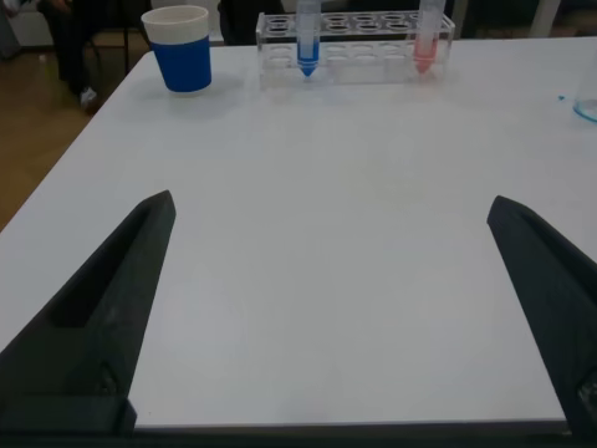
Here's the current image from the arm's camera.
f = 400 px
Using depth, how far is the red tube seen at <428, 40> from point <214, 144>?
a) 158 millimeters
b) 288 millimeters
Answer: b)
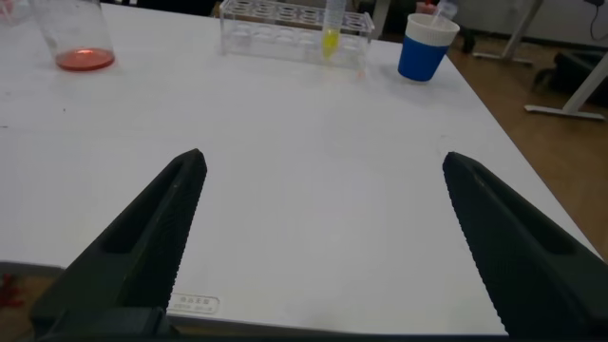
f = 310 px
Using depth, how far is the blue-and-white paper cup seen at <426, 46> from point <110, 66>?
a) 2062 millimeters
b) 975 millimeters
c) 218 millimeters
d) 461 millimeters
Answer: d)
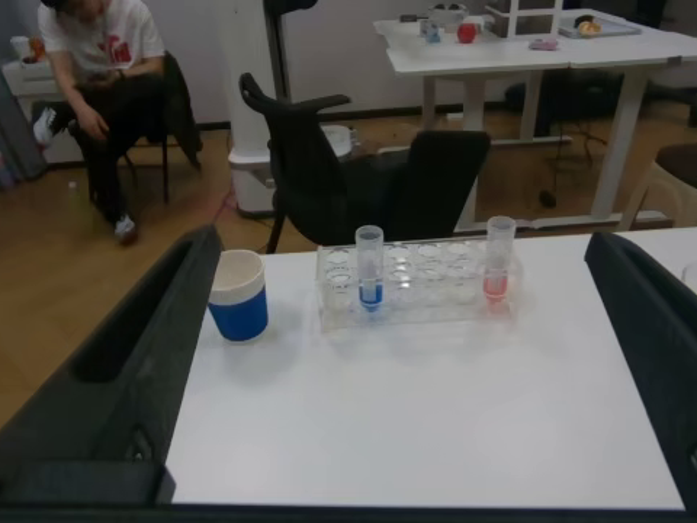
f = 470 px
Using depth, how far is the red tube seen at <500, 262> from the blue tube seen at <369, 269>?
a) 146 millimeters
b) 102 millimeters
Answer: a)
